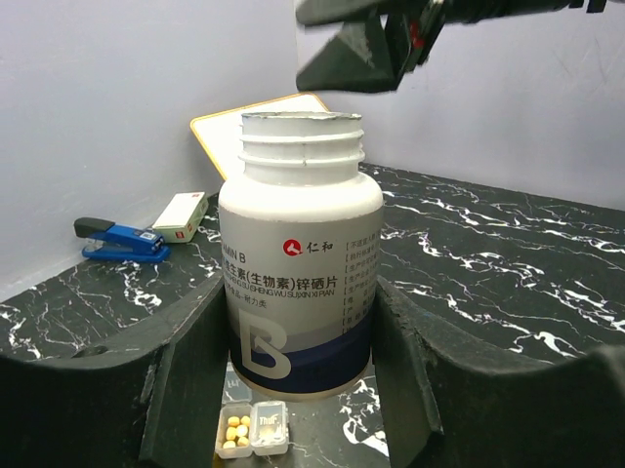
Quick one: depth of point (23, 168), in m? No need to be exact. 0.54 metres
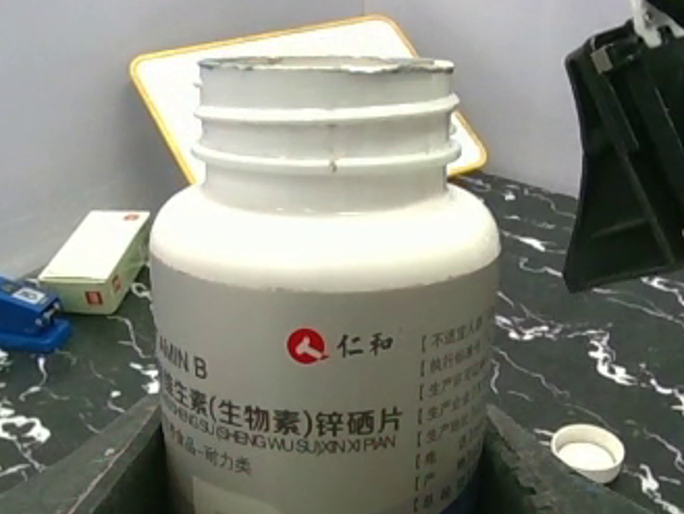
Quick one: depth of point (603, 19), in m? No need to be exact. 0.77 metres
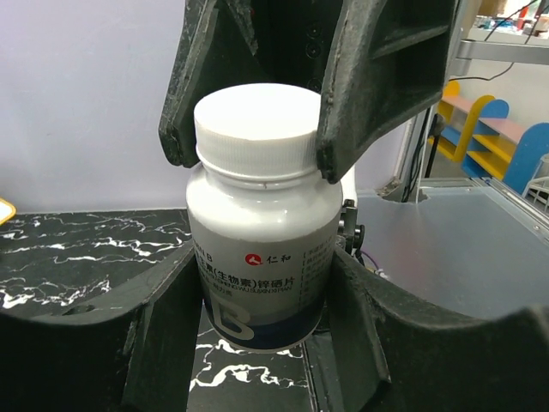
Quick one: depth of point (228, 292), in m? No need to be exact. 0.11 metres
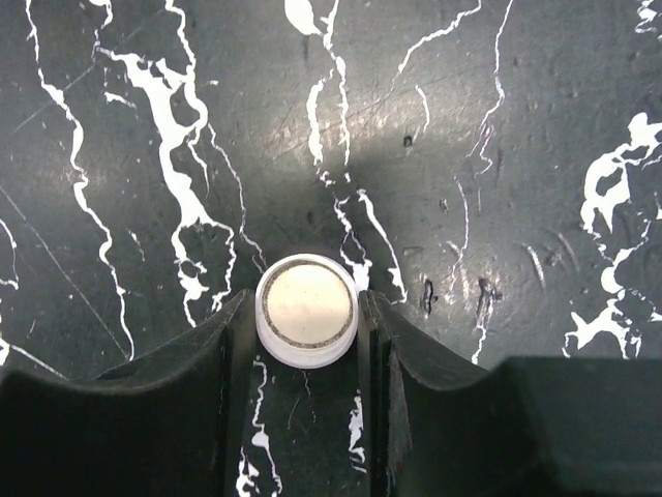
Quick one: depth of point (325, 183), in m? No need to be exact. 0.15 metres
